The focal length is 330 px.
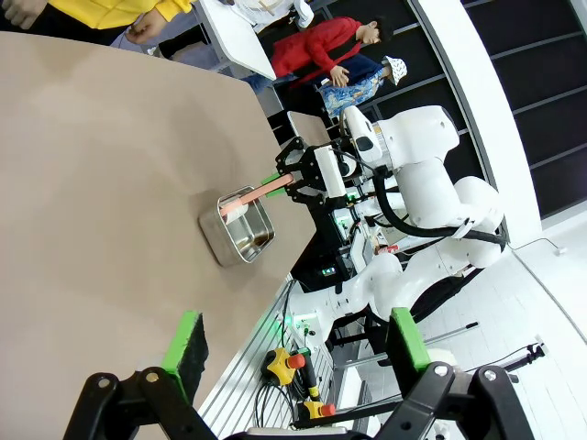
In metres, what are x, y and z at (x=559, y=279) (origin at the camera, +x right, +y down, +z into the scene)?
(3.111, 0.630, 2.976)

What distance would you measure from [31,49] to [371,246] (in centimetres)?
270.1

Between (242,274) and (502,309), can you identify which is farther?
(502,309)

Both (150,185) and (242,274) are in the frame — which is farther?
(242,274)

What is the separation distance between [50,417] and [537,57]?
5465 mm

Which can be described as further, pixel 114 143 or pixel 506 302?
pixel 506 302

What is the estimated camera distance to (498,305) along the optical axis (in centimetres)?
328.4

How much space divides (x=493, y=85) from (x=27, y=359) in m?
4.945

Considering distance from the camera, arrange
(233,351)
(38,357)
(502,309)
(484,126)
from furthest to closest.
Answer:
(484,126), (502,309), (233,351), (38,357)

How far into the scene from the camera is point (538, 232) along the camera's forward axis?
4.057m

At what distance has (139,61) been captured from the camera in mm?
554

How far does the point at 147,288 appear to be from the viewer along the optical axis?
0.413 metres

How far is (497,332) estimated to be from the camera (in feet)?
9.595

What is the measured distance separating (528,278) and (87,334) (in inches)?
173.51

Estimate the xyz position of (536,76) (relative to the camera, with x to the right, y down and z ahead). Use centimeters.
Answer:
(342.1, -209.2, 345.4)

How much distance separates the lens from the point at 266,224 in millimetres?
724

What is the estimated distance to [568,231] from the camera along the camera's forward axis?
11.780 feet

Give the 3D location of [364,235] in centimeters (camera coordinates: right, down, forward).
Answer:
(57.5, 7.9, 263.0)

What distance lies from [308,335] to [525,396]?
2.391 m

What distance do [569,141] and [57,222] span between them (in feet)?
18.354

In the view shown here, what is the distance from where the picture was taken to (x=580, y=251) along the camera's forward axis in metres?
3.078

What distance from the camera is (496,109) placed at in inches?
147.07

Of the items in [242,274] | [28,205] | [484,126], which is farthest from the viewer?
[484,126]
